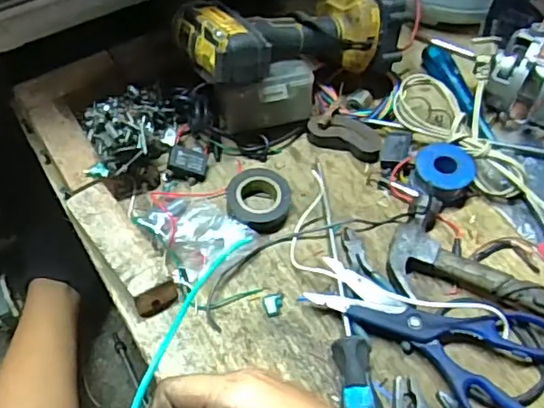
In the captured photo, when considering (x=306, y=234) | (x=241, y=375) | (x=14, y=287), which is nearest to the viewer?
(x=241, y=375)

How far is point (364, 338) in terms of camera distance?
0.48m

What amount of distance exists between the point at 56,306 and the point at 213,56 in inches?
14.54

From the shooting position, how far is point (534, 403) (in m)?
0.48

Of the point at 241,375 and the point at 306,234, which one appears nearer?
the point at 241,375

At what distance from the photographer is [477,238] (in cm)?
56.4

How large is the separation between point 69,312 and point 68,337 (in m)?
0.04

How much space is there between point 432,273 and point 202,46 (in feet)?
0.94

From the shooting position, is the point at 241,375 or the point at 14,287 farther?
the point at 14,287

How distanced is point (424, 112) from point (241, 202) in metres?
0.23

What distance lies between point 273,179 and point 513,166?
223mm

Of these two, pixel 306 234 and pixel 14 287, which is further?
pixel 14 287

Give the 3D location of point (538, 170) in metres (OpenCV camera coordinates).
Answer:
(0.252, -0.032, 0.601)

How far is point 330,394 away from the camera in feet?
1.56

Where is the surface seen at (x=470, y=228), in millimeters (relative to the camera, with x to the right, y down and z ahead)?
(180, 24, 572)

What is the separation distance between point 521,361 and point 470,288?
0.07 metres

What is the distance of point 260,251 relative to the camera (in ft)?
1.78

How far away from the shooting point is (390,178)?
592 mm

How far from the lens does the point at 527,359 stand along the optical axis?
499mm

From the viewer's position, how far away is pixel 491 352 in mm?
509

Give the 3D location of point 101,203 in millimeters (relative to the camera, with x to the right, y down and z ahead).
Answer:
(-156, 0, 523)

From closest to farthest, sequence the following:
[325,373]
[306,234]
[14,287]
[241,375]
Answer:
[241,375], [325,373], [306,234], [14,287]

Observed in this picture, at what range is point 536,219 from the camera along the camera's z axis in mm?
575
